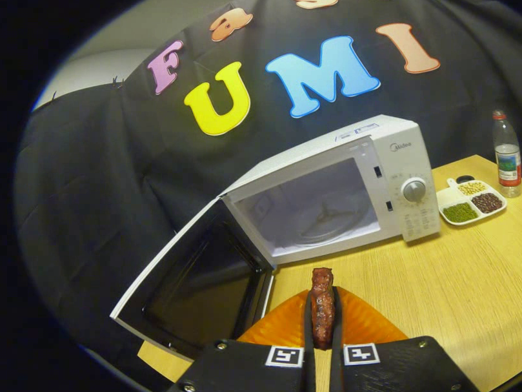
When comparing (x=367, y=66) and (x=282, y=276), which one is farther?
(x=367, y=66)

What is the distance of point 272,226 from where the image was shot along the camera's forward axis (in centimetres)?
52.2

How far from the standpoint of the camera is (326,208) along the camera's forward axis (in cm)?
53.4

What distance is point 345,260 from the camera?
38.0 cm

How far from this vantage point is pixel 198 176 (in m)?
0.940

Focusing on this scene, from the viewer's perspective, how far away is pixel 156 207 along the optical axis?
104.7cm

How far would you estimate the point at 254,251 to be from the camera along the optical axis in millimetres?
447

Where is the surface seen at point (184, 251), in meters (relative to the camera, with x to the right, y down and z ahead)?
(-0.117, 0.089, 0.288)

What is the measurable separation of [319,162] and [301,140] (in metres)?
0.451

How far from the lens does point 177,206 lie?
1.041m

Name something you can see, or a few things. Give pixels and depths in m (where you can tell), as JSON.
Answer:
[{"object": "white divided tray", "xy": [471, 203], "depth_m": 0.265}, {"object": "wooden table", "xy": [484, 276], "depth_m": 0.142}, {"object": "white microwave", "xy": [401, 161], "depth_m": 0.251}, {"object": "plastic bottle", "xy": [508, 154]}, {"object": "orange plate", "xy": [367, 324], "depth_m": 0.075}]

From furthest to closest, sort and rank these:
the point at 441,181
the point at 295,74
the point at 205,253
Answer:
the point at 295,74, the point at 441,181, the point at 205,253

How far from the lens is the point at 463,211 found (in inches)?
10.70

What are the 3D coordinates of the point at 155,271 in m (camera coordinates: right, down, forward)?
(-0.137, 0.099, 0.222)

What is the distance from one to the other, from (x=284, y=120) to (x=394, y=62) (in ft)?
1.564

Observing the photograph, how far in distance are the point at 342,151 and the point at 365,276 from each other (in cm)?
24.7

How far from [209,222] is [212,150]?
58.4 centimetres
